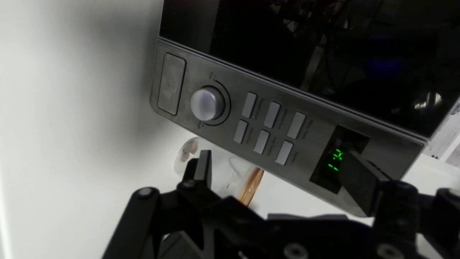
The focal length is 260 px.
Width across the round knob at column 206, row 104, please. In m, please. About 0.032 metres across.
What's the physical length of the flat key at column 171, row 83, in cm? Approximately 5.8 centimetres.
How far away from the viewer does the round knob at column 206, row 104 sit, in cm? About 23.7 centimetres from the camera.
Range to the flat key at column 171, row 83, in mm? It's 262 millimetres away.
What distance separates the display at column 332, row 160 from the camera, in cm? It's 20.5 centimetres away.
